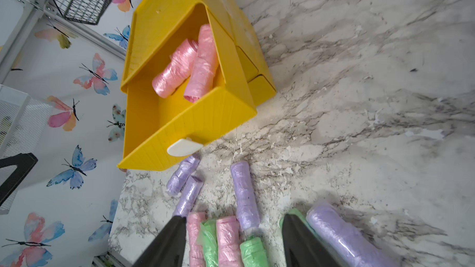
Dragging a cursor across the photo from the right edge to the left edge, which would it pass first, the purple roll at (x=248, y=214) or the pink roll at (x=176, y=71)?
The purple roll.
If the pink roll at (x=176, y=71) and the green roll at (x=255, y=260) were both pushed rightward across the camera's view, which of the green roll at (x=255, y=260) or the pink roll at (x=176, y=71) would be in the lead?
The green roll.
